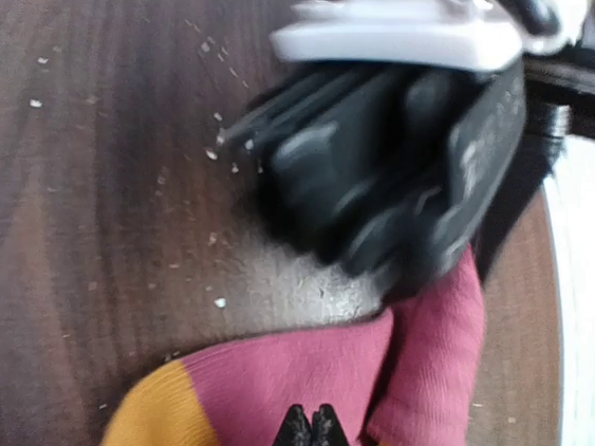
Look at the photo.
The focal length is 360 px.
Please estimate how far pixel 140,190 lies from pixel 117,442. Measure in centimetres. 8.5 centimetres
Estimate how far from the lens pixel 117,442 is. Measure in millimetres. 84 millimetres
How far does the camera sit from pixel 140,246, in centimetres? 11.6 centimetres
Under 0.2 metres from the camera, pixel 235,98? yes
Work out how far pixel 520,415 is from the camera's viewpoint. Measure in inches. 6.0 inches
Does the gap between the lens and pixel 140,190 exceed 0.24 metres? no
